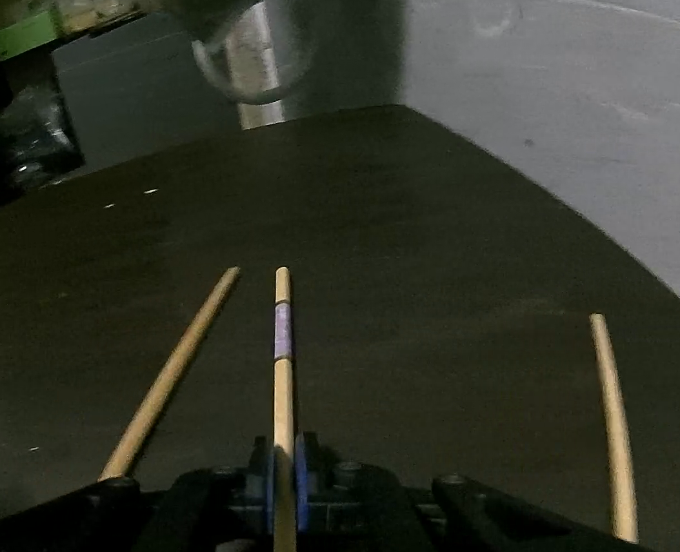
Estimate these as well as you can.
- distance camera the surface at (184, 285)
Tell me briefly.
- Approximately 262 mm.
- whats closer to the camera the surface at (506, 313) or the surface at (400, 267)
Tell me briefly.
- The surface at (506, 313), by the look of it.
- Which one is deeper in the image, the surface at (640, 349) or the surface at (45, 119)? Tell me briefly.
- The surface at (45, 119), by depth.
